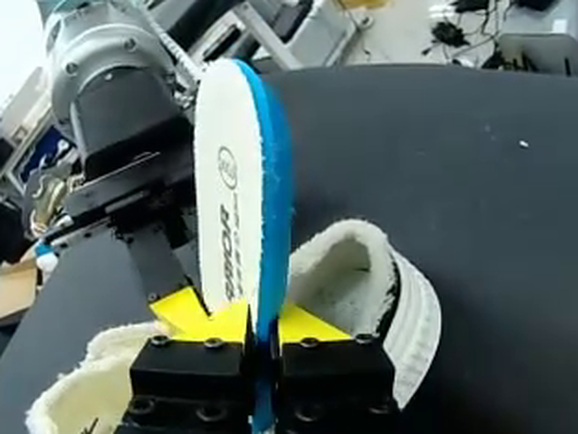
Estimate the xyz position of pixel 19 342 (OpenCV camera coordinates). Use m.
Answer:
(-0.406, 0.211, 0.480)

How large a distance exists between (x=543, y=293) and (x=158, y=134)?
20.3 centimetres

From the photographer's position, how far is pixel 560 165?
0.536ft

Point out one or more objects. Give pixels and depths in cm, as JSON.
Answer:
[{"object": "white insole", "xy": [228, 191], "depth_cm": 11.1}]

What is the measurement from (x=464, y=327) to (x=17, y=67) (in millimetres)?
4766

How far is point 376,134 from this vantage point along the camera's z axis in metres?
0.262

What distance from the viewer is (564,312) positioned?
13.2 cm

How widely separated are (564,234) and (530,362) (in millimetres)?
59

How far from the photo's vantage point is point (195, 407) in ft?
0.243

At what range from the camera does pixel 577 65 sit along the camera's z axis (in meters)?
0.708

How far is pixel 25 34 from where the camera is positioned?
3.306 metres

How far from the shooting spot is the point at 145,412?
0.068 m

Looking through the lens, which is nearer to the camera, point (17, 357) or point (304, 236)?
point (304, 236)

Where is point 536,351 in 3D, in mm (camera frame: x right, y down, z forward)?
(102, 60, 133)

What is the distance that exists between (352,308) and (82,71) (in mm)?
221

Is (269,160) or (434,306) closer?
(269,160)

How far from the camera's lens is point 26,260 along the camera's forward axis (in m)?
1.334
